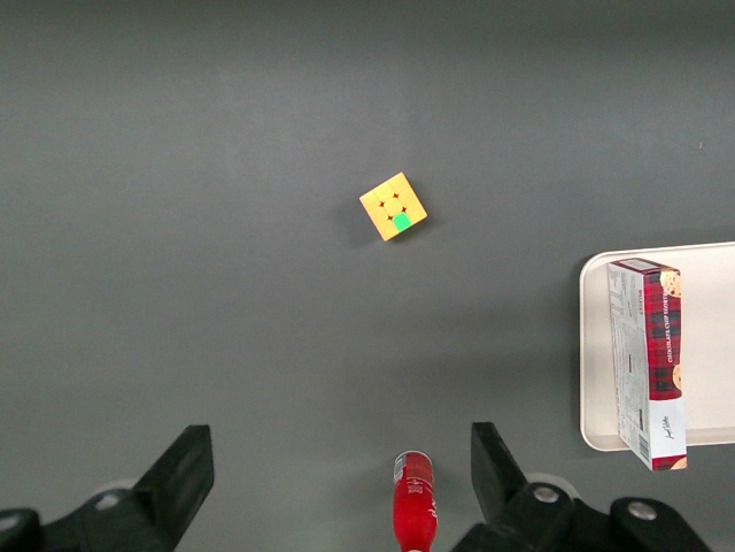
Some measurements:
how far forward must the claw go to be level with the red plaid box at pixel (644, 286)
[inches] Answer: Roughly 12.4 in.
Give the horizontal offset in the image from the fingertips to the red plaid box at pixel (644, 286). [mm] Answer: 309 mm right.
